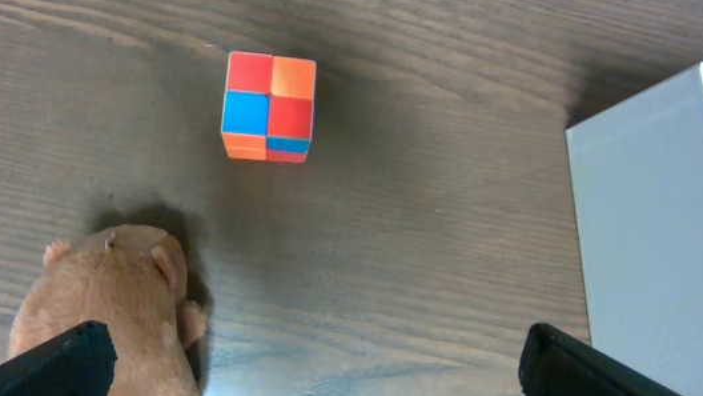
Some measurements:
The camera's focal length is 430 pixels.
Which direction, left or right, would the brown furry plush toy travel in this view if relocated to the gripper's other side?
1) left
2) right
Answer:
2) right
Does hugging the left side of the frame give less or more clearance from the brown furry plush toy than hugging the right side?
1) less
2) more
Answer:
1) less
